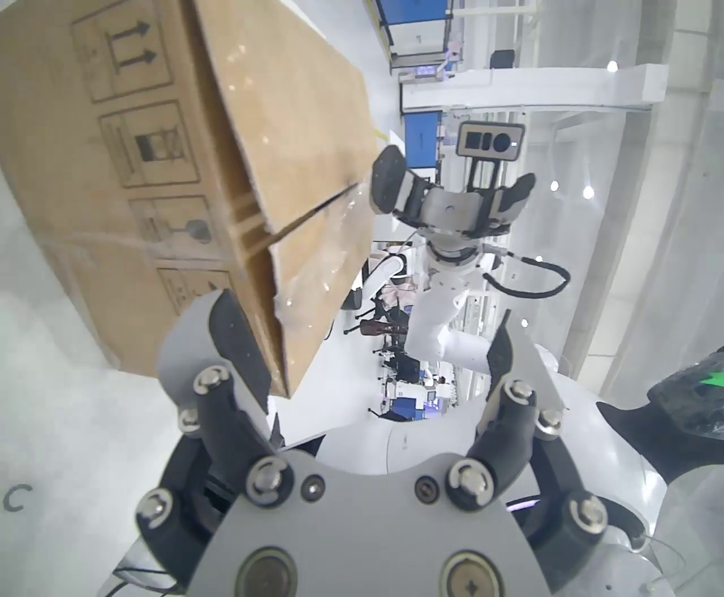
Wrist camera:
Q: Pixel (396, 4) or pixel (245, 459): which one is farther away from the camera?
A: Pixel (396, 4) sits farther back.
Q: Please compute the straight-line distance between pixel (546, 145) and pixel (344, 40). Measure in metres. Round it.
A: The distance is about 4.9 meters.
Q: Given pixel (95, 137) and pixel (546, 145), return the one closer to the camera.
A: Looks like pixel (95, 137).
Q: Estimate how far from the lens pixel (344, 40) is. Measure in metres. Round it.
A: Maybe 2.5 meters.
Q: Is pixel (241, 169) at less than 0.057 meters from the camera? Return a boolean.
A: False
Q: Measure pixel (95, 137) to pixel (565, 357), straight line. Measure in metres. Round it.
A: Somewhere around 7.2 meters.
